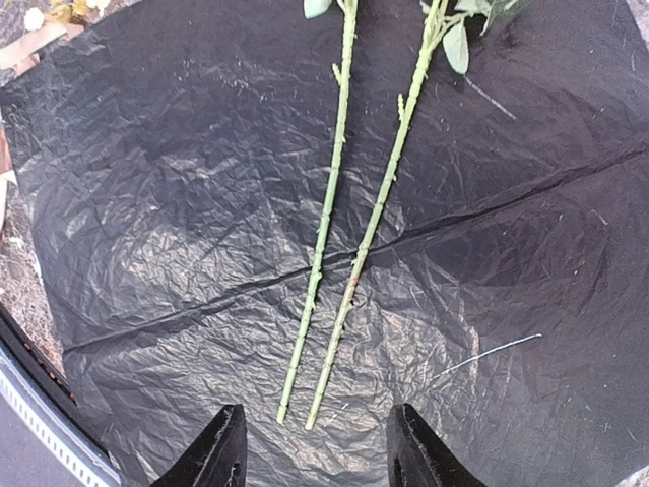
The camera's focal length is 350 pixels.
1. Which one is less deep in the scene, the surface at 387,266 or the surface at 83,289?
the surface at 387,266
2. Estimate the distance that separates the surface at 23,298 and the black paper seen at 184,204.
approx. 227 millimetres
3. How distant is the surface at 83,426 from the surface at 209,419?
approx. 161 millimetres
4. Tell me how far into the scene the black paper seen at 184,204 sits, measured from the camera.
approx. 219 millimetres
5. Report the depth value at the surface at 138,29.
approx. 224 millimetres
